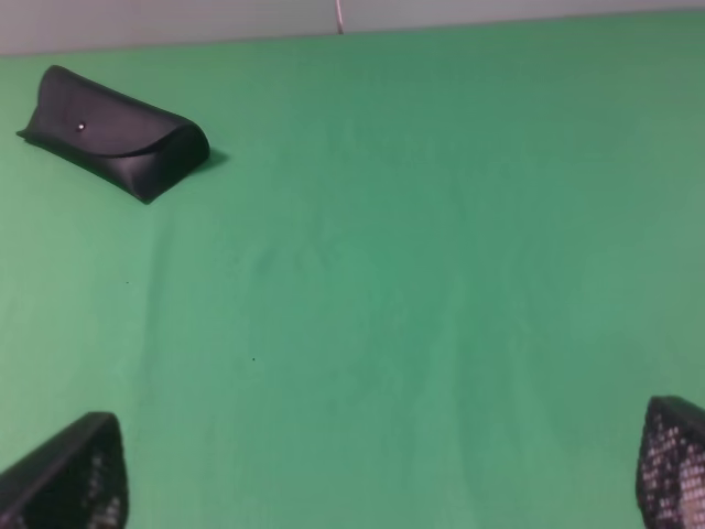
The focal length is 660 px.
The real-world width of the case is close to 6.9 cm.
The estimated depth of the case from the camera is 53.5 cm.
